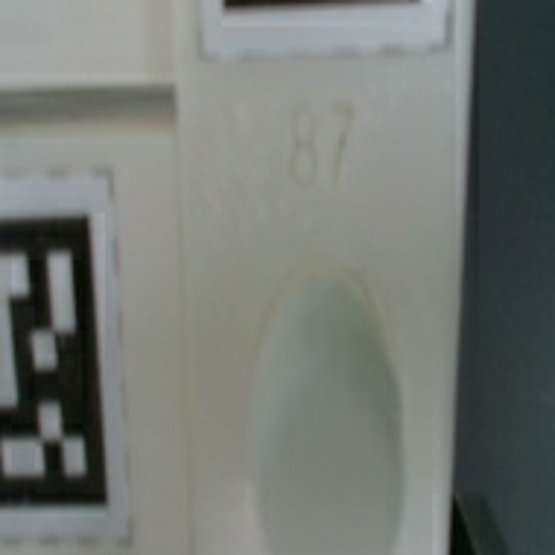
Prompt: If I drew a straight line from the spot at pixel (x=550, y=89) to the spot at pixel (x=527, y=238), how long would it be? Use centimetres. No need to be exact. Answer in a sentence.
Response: Between the spot at pixel (x=550, y=89) and the spot at pixel (x=527, y=238), the distance is 3 centimetres.

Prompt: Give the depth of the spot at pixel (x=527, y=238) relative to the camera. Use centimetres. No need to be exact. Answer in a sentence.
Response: From the viewpoint of this photo, the spot at pixel (x=527, y=238) is 15 centimetres away.

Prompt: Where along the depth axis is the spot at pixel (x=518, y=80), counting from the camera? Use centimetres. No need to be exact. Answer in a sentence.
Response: The range from the camera to the spot at pixel (x=518, y=80) is 14 centimetres.

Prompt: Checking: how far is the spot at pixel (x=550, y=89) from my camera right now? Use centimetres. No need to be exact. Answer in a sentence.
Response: The distance between the lens and the spot at pixel (x=550, y=89) is 14 centimetres.

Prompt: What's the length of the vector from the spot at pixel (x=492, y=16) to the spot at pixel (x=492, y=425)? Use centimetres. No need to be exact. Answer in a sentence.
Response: Going straight from the spot at pixel (x=492, y=16) to the spot at pixel (x=492, y=425) covers 8 centimetres.

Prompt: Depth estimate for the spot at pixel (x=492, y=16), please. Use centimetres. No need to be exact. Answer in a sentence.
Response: In camera coordinates, the spot at pixel (x=492, y=16) has a depth of 14 centimetres.

